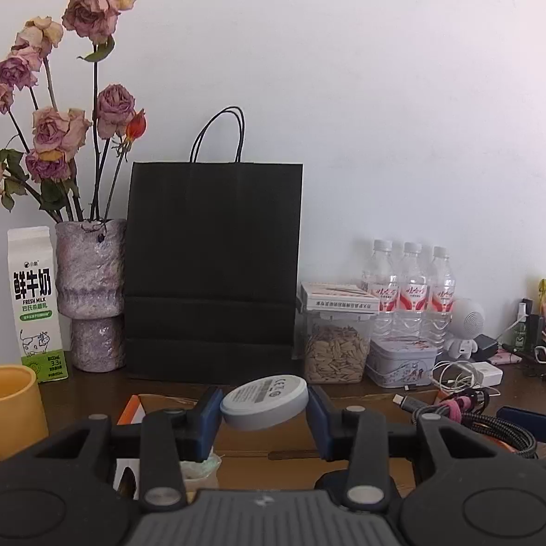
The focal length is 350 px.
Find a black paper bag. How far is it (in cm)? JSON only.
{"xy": [211, 235], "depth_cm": 47.8}
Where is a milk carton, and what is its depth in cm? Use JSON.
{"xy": [28, 246], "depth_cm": 41.0}
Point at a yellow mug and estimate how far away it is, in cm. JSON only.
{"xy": [3, 420], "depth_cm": 25.6}
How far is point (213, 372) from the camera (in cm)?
51.4
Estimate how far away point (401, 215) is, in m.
0.59
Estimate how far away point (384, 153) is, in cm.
56.6
